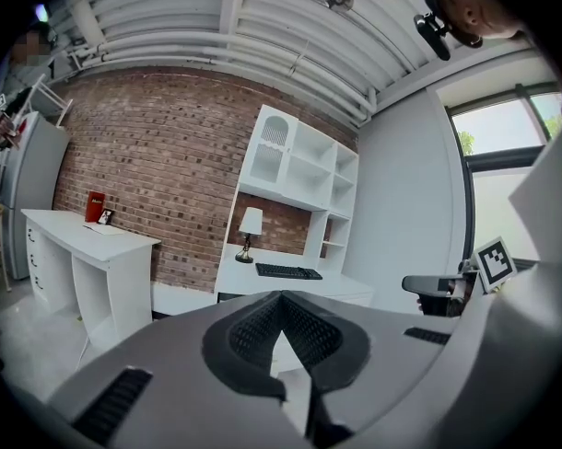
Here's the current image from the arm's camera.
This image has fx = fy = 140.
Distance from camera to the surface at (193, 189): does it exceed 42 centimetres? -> yes
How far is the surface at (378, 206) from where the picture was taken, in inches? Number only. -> 50.7
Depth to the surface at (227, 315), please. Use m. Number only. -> 0.068
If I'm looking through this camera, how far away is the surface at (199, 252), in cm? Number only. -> 104.0
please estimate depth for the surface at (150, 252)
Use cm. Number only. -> 79.1
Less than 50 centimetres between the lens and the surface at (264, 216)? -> no
